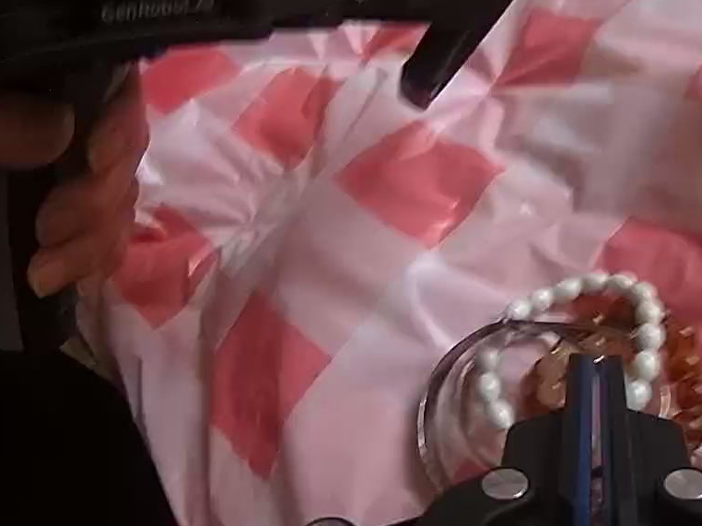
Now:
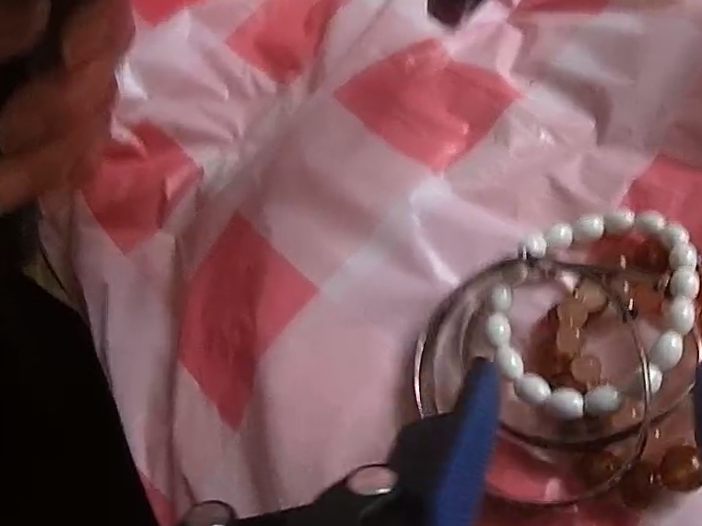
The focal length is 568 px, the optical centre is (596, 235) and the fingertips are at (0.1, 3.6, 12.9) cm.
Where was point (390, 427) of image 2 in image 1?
[400, 475]
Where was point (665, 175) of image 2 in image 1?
[635, 236]
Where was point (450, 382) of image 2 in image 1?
[451, 433]
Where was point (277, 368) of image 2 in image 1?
[300, 427]
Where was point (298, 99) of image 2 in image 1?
[303, 182]
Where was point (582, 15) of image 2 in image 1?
[556, 86]
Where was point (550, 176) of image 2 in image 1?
[531, 244]
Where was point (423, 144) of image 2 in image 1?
[416, 221]
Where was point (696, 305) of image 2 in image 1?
[662, 354]
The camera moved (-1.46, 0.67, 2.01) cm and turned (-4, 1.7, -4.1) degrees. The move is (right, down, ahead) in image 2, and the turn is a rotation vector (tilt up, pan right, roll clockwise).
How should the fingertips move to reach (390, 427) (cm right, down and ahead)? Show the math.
Match in image 1: (400, 475)
Lens distortion: too large to triangulate
Estimated depth: about 13.9 cm
Right of the camera: about -5.5 cm
Down from the camera: about 5.2 cm
From the fingertips = (right, down, depth) - fingertips = (-5.5, 5.2, 13.9) - (0.1, 3.6, 12.9) = (-5.6, 1.6, 1.0) cm
Between the fingers? no
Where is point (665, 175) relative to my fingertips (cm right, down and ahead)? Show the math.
Match in image 1: (635, 236)
Lens distortion: small
Corrected for the turn = (635, 236) rotated by (4, -1.7, 4.1) degrees = (619, 199)
Shift in x = 619 - 665 = -46 px
Pixels from centre = 619 - 596 = 23 px
Depth = (focal length * move right - pixels from centre * move ahead) / shift = (568 * (-1.46) - 23 * 2.01) / (-46) = (-829.28 - 46.23) / (-46) = -875.51 / (-46) = 19.0 cm
Right of the camera = (x - centre x) * depth / focal length = (665 - 596) * 19.0 / 568 = 2.3 cm
Down from the camera = (y - centre y) * depth / focal length = (175 - 235) * 19.0 / 568 = -2.0 cm
From the fingertips = (right, down, depth) - fingertips = (2.3, -2.0, 19.0) - (0.1, 3.6, 12.9) = (2.2, -5.6, 6.1) cm
Between the fingers? no
